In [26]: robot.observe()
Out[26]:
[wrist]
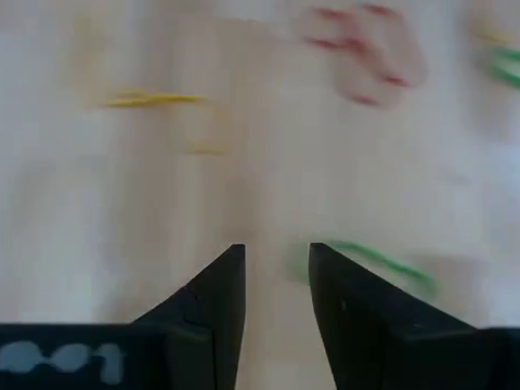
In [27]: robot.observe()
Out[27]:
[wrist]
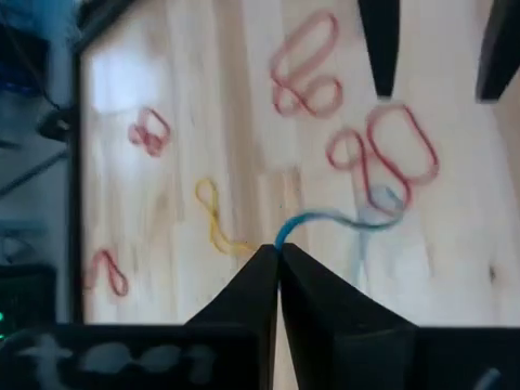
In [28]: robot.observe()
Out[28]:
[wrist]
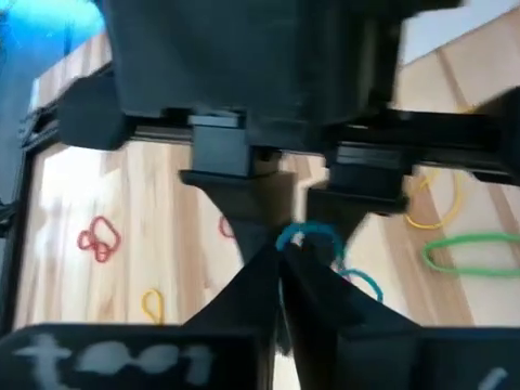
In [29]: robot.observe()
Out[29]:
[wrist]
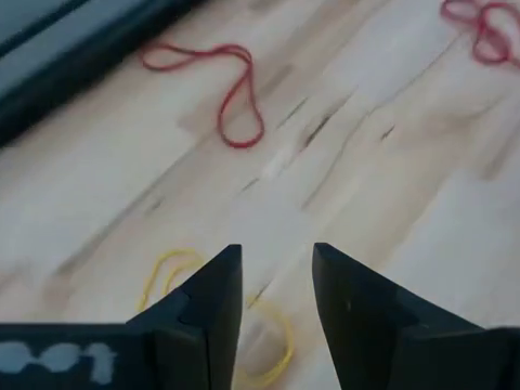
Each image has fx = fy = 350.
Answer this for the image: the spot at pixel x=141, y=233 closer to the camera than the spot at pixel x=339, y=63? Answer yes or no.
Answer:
Yes
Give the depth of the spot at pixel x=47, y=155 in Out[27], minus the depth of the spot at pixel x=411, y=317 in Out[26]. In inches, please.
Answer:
116
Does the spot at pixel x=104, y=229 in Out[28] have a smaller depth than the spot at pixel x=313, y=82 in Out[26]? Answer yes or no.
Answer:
No
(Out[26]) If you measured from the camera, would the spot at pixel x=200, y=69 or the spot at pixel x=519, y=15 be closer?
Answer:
spot at pixel x=200, y=69
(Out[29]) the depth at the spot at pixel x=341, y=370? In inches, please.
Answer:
3
